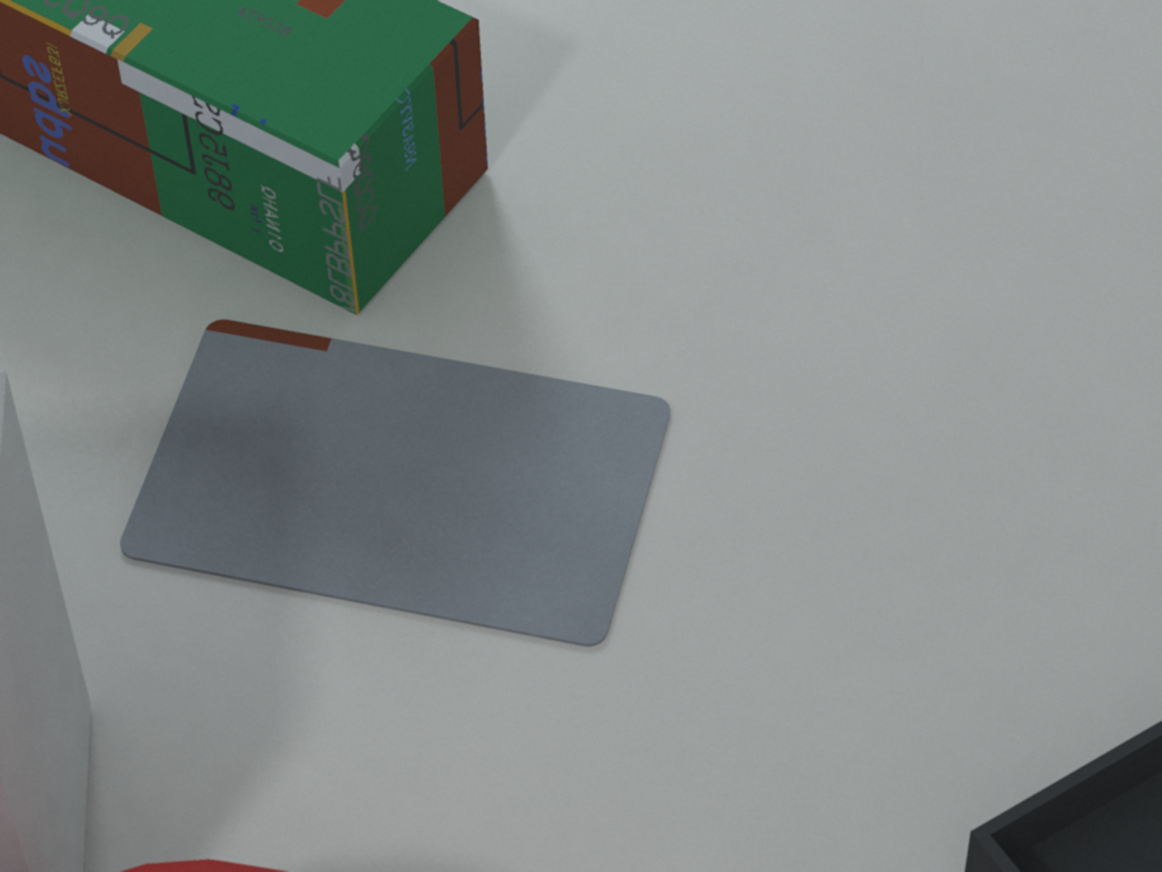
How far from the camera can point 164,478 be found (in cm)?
56.9

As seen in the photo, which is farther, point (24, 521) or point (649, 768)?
point (649, 768)

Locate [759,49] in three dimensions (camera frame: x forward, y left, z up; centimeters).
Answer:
(63.0, -3.4, 7.4)

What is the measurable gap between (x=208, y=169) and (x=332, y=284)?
0.030 m

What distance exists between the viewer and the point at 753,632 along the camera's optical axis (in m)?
0.548

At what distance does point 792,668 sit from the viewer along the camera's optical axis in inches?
21.41

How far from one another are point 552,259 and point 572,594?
75 mm

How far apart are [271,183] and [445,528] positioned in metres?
0.069

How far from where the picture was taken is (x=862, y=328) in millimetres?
588

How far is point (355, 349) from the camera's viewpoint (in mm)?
586

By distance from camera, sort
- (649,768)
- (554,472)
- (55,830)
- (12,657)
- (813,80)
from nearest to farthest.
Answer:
(12,657)
(55,830)
(649,768)
(554,472)
(813,80)

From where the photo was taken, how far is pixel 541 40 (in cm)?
63.3

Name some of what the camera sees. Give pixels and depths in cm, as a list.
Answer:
- card (401,482): 56.8 cm

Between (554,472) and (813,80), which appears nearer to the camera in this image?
(554,472)

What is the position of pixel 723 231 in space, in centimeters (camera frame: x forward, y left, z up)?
(60.3, -2.6, 3.8)

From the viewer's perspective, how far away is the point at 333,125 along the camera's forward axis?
0.565 m

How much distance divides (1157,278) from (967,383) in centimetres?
4.3

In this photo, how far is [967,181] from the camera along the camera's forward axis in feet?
1.997
